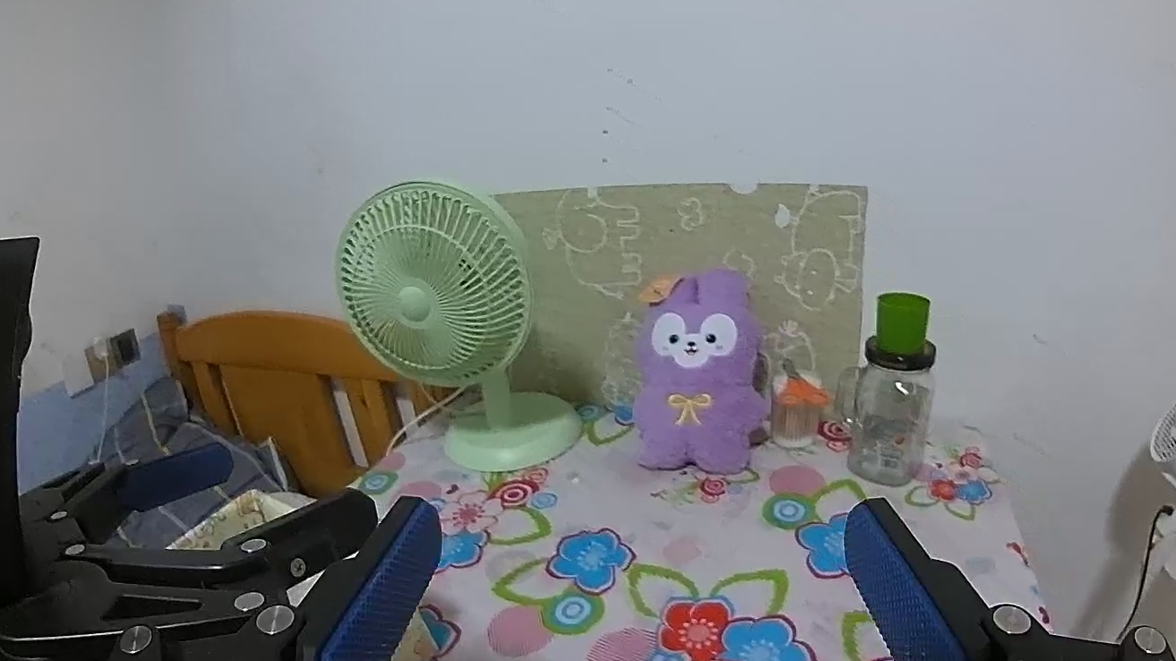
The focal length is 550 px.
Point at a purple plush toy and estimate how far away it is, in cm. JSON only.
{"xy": [698, 404], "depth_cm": 55.6}
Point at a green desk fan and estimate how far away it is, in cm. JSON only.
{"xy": [433, 287], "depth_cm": 48.0}
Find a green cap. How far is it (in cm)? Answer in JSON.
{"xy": [902, 315], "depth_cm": 46.3}
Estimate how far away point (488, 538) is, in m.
0.486
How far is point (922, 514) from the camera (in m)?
0.460
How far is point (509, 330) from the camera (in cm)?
51.8
